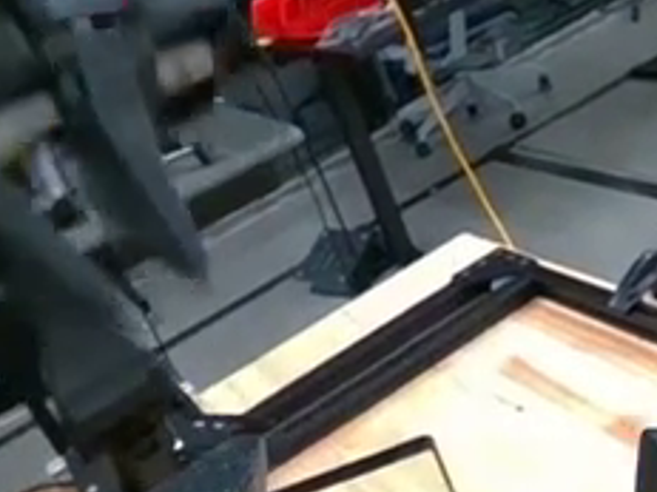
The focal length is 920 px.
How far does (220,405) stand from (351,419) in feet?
0.524

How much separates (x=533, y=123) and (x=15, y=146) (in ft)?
12.419

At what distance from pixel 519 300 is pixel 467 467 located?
22.0cm

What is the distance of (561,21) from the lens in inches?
191.38

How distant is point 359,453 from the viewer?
0.735 meters

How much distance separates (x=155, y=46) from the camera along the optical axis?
323mm

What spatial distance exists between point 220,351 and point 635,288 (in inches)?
93.78

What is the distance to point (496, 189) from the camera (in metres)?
3.463

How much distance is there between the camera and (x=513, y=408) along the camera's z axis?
27.99 inches

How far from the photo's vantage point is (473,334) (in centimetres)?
82.5

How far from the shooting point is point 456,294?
870 millimetres

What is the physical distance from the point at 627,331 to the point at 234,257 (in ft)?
9.937

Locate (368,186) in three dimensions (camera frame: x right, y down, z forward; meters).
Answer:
(0.136, -0.193, 3.091)

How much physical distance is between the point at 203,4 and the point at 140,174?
0.245ft

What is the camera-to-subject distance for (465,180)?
361.3cm

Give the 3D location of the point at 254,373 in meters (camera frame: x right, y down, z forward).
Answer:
(-0.072, 0.128, 0.912)

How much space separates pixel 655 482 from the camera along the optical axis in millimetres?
95

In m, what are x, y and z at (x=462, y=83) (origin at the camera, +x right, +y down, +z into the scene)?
(0.572, -0.681, 3.955)
